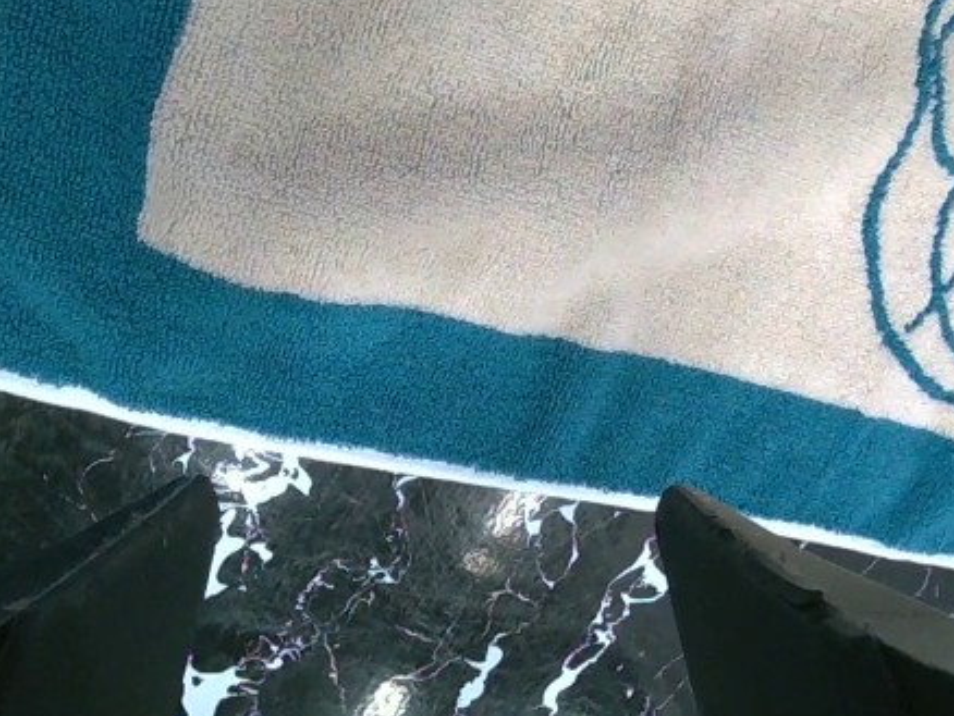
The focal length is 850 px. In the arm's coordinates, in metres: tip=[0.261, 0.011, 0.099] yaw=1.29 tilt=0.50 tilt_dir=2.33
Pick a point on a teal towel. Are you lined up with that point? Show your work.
Teal towel: at (467, 122)
Going straight down, the gripper lands at: (352, 327)
Offset right in the picture ~ 0.031 m
Offset up in the picture ~ 0.053 m
Picture right, in the arm's axes = (cos(yaw), sin(yaw)) = (cos(1.29), sin(1.29)) = (0.277, 0.961)
Picture up, in the arm's axes = (-sin(yaw), cos(yaw)) = (-0.961, 0.277)
Move = offset right * picture right + offset up * picture up = 0.031 * (0.277, 0.961) + 0.053 * (-0.961, 0.277) = (-0.042, 0.044) m
New position = tip + move = (0.261, 0.011) + (-0.042, 0.044) = (0.219, 0.055) m
Length of the move = sqrt((-0.042)**2 + 0.044**2) = 0.061 m
Lined up (within 0.02 m)? 0.061 >= 0.02, so no
